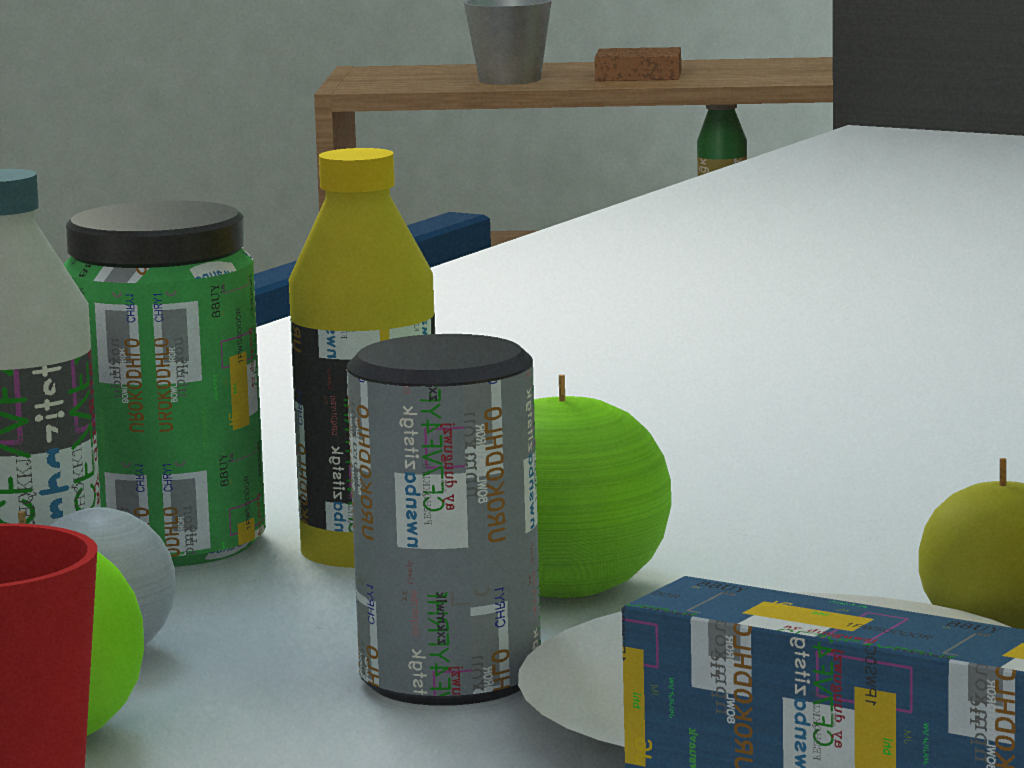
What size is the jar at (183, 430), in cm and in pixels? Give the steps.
Real size ≈ 15.1 cm
Opposite edges: (148, 201), (204, 562)
Apparent size = √((204 - 148)² + (562 - 201)²) = 365 px
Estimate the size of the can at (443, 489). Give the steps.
Real size ≈ 13.3 cm
Opposite edges: (439, 334), (449, 704)
Apparent size = √((449 - 439)² + (704 - 334)²) = 370 px
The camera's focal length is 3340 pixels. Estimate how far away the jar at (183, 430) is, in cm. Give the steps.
Depth = focal length · real size / apparent size = 3340 · 15.1 / 365 = 138.2 cm
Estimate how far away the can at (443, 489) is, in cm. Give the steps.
Depth = focal length · real size / apparent size = 3340 · 13.3 / 370 = 120.1 cm
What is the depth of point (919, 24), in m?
2.379
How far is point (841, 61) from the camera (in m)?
2.416
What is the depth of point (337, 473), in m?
1.346
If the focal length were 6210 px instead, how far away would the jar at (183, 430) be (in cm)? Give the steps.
Depth = focal length · real size / apparent size = 6210 · 15.1 / 365 = 256.9 cm
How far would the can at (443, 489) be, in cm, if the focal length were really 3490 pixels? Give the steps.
Depth = focal length · real size / apparent size = 3490 · 13.3 / 370 = 125.5 cm
